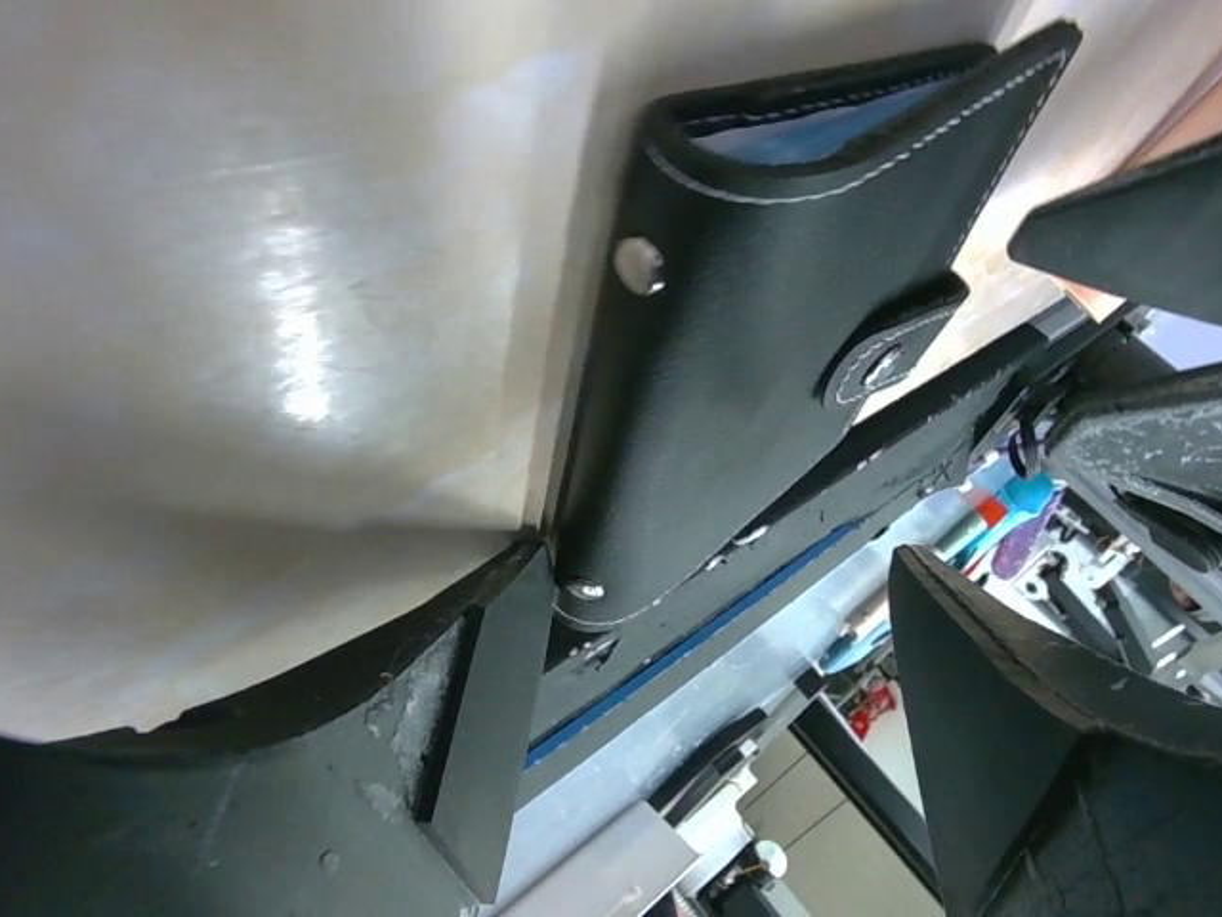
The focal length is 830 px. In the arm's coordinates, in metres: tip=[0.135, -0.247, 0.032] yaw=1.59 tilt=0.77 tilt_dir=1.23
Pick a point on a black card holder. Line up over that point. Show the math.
Black card holder: pixel (814, 176)
Spot straight below the gripper: (680, 532)
Error right in the image ≈ 0.020 m
Error up in the image ≈ 0.077 m
Image right, in the arm's axes = (cos(yaw), sin(yaw)) = (cos(1.59), sin(1.59)) = (-0.019, 1.000)
Image up, in the arm's axes = (-sin(yaw), cos(yaw)) = (-1.000, -0.019)
Move = error right × image right + error up × image up = 0.020 × (-0.019, 1.000) + 0.077 × (-1.000, -0.019) = (-0.077, 0.019) m
Goal = tip + move = (0.135, -0.247) + (-0.077, 0.019) = (0.058, -0.228) m
Distance to move = √((-0.077)² + 0.019²) = 0.079 m
Already lined up (within 0.02 m)? 0.079 ≥ 0.02, so no
